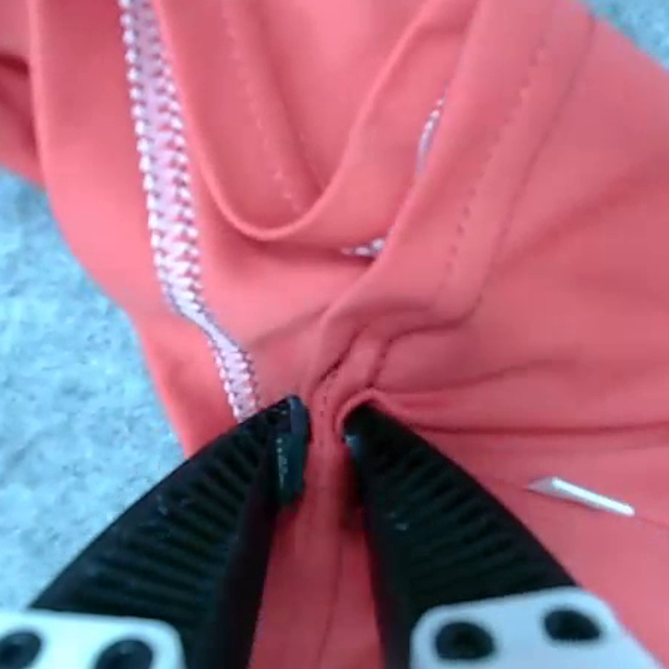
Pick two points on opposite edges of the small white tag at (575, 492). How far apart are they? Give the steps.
True size ≈ 2.2 cm
Edge pixels: (534, 481), (634, 509)
Size in the image = √((634 − 534)² + (509 − 481)²) = 104 px
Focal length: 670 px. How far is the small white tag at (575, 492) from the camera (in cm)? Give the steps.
Distance from the camera = focal length × true size ÷ size in the image = 670 × 2.2 ÷ 104 = 14.2 cm
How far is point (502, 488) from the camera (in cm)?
13.8
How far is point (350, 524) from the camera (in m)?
0.13
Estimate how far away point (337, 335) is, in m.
0.12
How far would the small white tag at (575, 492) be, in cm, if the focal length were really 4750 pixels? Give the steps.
Distance from the camera = focal length × true size ÷ size in the image = 4750 × 2.2 ÷ 104 = 100.5 cm
